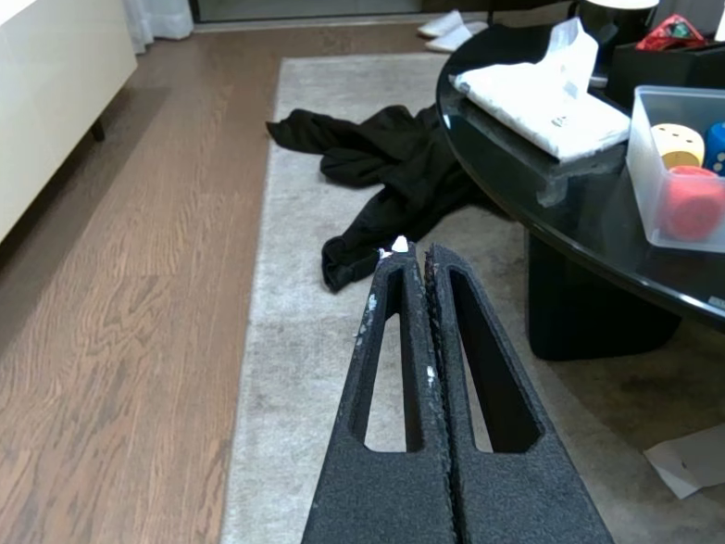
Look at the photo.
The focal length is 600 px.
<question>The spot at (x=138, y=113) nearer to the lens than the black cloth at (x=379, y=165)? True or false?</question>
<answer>False.</answer>
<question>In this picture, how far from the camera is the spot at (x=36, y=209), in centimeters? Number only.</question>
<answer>135.6</answer>
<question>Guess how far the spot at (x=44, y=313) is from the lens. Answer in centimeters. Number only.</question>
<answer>109.4</answer>
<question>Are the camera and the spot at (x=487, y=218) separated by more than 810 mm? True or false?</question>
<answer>True.</answer>
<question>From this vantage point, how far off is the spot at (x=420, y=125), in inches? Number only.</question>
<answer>59.7</answer>
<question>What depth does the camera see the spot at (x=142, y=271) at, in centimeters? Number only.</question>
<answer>118.2</answer>
